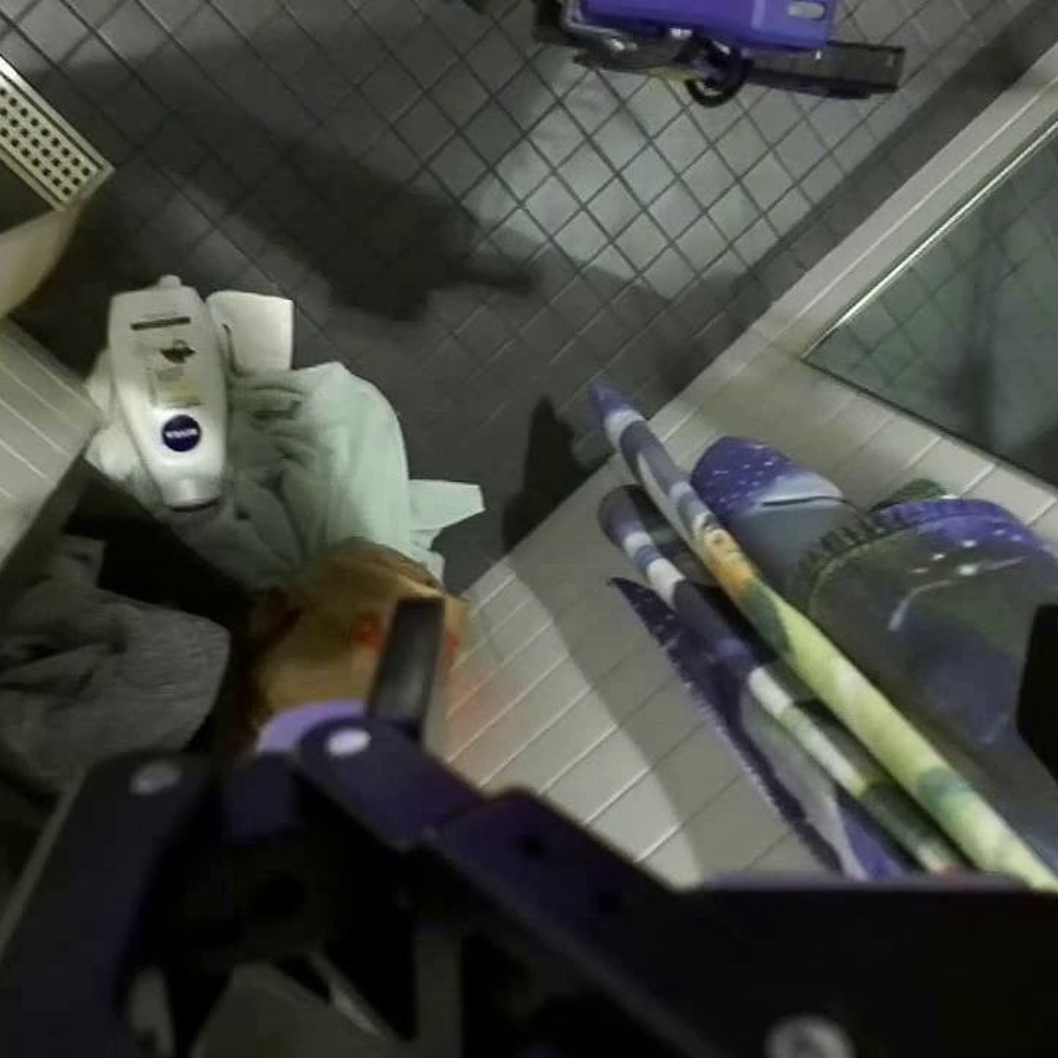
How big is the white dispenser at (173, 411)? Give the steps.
Real size ≈ 23.0 cm
Edge pixels: (156, 285), (186, 508)
Size in pixels = √((186 − 156)² + (508 − 285)²) = 225 px
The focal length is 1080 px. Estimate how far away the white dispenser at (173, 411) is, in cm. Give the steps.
Distance = focal length × real size / size in pixels = 1080 × 23.0 / 225 = 110.4 cm
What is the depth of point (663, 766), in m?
0.856
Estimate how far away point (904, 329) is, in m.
1.250
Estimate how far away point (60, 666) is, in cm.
78.0
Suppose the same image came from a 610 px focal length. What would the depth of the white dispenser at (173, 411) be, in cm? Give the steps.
Distance = focal length × real size / size in pixels = 610 × 23.0 / 225 = 62.4 cm
